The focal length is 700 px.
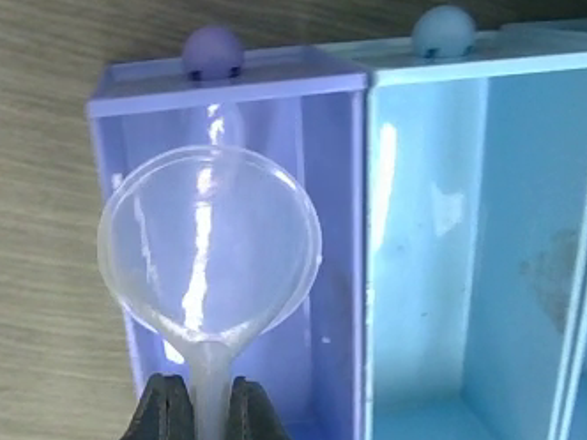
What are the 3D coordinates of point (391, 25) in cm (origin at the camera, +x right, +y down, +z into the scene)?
(3.5, -7.0, 26.8)

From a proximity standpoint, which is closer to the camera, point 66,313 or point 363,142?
point 363,142

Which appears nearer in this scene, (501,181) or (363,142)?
(363,142)

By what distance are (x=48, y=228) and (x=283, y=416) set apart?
0.132 metres

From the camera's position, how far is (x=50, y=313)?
0.896ft

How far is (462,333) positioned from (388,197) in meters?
0.076

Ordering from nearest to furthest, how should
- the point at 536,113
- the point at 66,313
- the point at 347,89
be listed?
1. the point at 347,89
2. the point at 536,113
3. the point at 66,313

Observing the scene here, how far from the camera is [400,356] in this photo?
1.027ft

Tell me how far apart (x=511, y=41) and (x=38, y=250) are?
0.611ft

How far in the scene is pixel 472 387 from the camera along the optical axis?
312 mm

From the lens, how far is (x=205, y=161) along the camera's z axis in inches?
5.74

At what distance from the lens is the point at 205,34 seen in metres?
0.212

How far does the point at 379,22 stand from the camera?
0.875ft

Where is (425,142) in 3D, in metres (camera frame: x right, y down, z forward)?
(0.051, -0.030, 0.283)

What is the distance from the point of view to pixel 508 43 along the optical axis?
0.242 m

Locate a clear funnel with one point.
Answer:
(207, 239)

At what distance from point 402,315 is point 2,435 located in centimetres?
18.4

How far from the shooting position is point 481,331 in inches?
11.79
